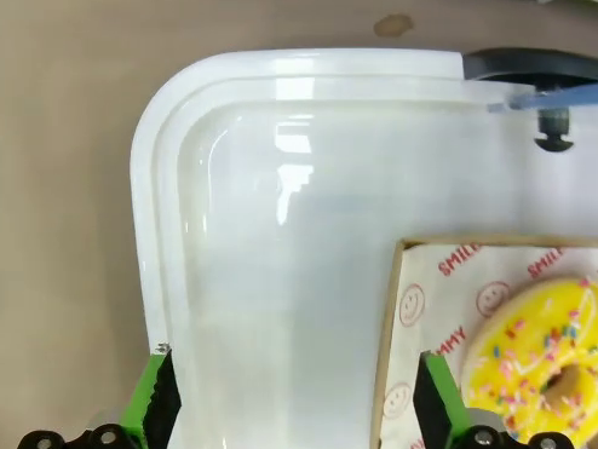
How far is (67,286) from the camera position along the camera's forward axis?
20.2 cm

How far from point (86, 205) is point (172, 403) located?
11.2 centimetres

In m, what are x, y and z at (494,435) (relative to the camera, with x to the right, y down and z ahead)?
(0.048, 0.051, 0.091)

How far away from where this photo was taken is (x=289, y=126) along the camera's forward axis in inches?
6.70

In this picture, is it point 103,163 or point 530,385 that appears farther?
point 103,163

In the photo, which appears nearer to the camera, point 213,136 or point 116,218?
point 213,136

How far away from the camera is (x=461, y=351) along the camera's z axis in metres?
0.19

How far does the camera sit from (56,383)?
215 mm

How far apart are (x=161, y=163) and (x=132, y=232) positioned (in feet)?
0.16

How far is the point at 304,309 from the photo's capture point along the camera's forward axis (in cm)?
18.9

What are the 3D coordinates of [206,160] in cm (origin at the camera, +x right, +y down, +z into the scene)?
(-3.7, -2.6, 17.3)

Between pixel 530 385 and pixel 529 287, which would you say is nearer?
pixel 530 385

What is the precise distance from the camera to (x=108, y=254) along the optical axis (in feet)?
0.65

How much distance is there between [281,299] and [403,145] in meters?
0.08

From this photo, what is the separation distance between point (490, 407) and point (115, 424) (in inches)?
5.77

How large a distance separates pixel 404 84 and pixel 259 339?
0.12 meters

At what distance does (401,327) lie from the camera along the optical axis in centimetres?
17.8

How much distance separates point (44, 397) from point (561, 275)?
0.29 meters

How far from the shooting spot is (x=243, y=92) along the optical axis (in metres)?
0.16

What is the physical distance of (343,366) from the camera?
194 millimetres

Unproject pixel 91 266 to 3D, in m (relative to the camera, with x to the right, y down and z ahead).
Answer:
(-0.102, 0.020, 0.199)
